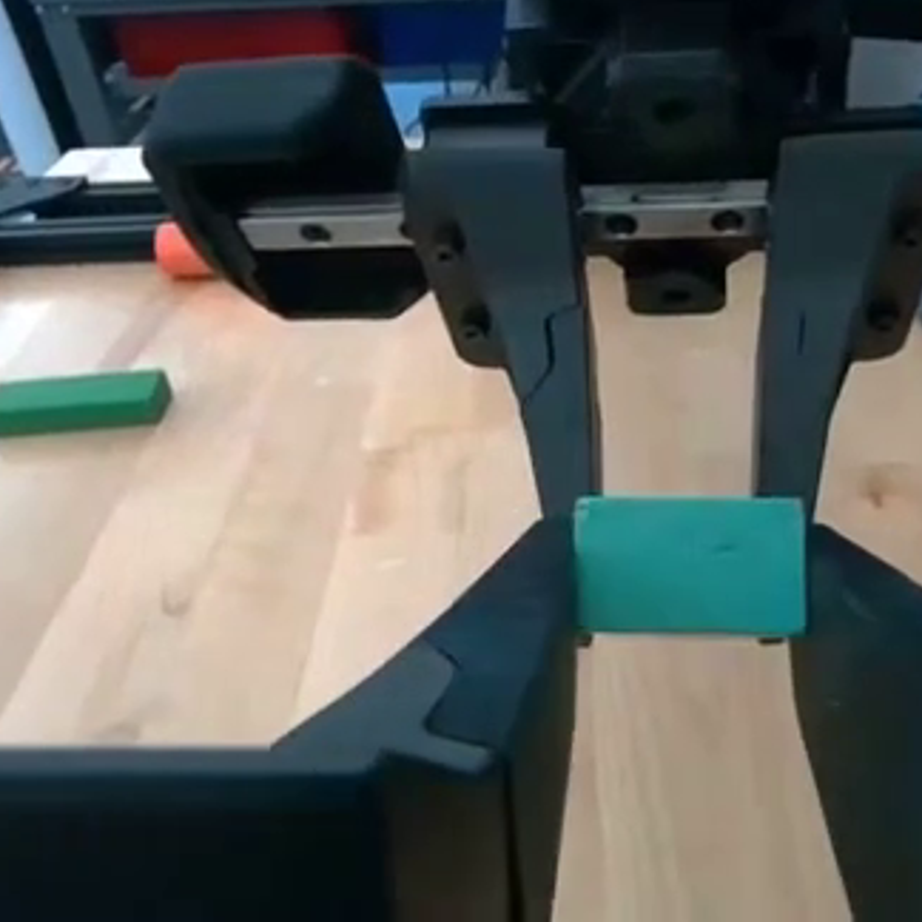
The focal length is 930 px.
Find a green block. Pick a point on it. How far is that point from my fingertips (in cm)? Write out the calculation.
Where the fingertips would meet: pixel (681, 580), depth ≈ 11.0 cm
Green block: pixel (687, 562), depth ≈ 9.5 cm
Forward = object depth − fingertip depth = 9.5 − 11.0 = -1.5 cm
Right of the fingertips ≈ -0.1 cm
Down from the fingertips ≈ -0.4 cm
Straight-line distance = √(forward² + right² + down²) = √((-1.5)² + (-0.1)² + (-0.4)²) = 1.6 cm
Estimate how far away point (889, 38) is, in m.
0.85
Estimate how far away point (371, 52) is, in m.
2.04
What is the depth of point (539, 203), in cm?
15.2
